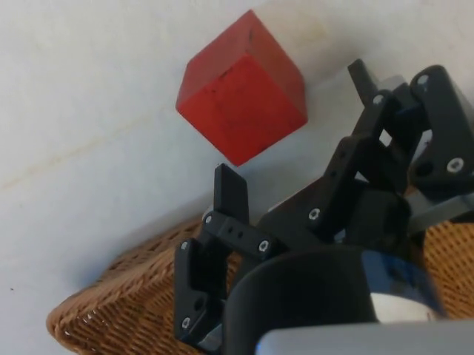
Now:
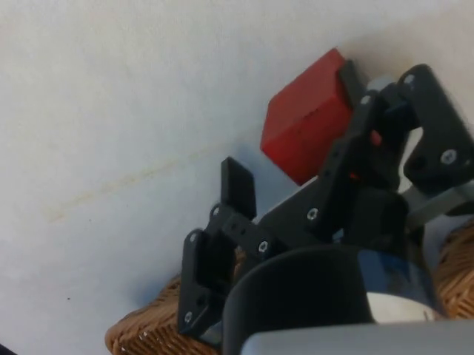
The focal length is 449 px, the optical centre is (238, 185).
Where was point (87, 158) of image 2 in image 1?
[8, 140]
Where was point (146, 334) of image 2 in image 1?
[90, 317]
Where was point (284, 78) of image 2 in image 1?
[199, 43]
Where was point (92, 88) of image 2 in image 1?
[2, 64]
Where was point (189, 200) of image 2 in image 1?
[120, 177]
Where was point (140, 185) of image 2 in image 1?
[67, 164]
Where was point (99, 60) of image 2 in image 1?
[6, 33]
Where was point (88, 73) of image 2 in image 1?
out of view
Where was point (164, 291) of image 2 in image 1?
[104, 272]
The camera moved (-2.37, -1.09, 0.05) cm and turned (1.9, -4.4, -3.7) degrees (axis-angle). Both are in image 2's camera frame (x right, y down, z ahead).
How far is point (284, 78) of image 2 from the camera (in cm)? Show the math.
Match in image 1: (199, 43)
Lens distortion: small
Corrected for the turn = (199, 43) rotated by (-1.9, 4.4, 3.7) degrees = (242, 59)
Parallax in x = 242 - 284 = -42 px
Pixels from centre = 242 - 238 = 4 px
Depth = (focal length * move right - pixels from centre * move ahead) / parallax = (449 * (-2.37) - 4 * 0.05) / (-42) = (-1064.13 - 0.2) / (-42) = -1064.33 / (-42) = 25.3 cm
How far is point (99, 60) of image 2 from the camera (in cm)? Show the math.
Match in image 1: (6, 33)
Lens distortion: small
Corrected for the turn = (6, 33) rotated by (-1.9, 4.4, 3.7) degrees = (59, 41)
Parallax in x = 59 - 99 = -40 px
Pixels from centre = 59 - 238 = -179 px
Depth = (focal length * move right - pixels from centre * move ahead) / parallax = (449 * (-2.37) - (-179) * 0.05) / (-40) = (-1064.13 - (-8.95)) / (-40) = -1055.18 / (-40) = 26.4 cm
